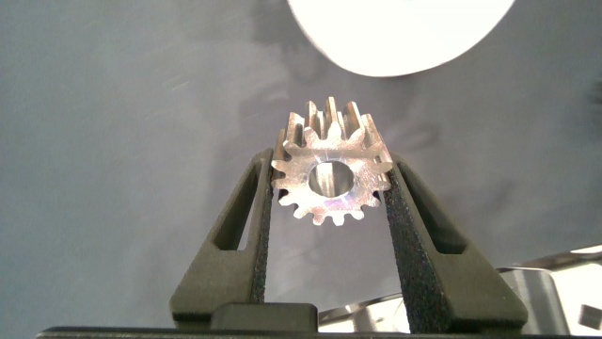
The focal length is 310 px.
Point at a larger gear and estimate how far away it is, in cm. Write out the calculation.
Position in the image: (331, 160)
Opposite edges: (273, 185), (382, 140)
Size in the image = sqrt((382 - 273)**2 + (185 - 140)**2) = 118 px
True size ~ 4.0 cm
Distance from the camera = focal length * true size / size in the image = 310 * 4.0 / 118 = 10.5 cm
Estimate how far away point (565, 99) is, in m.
0.227
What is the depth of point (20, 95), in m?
0.212
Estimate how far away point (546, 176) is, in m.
0.259
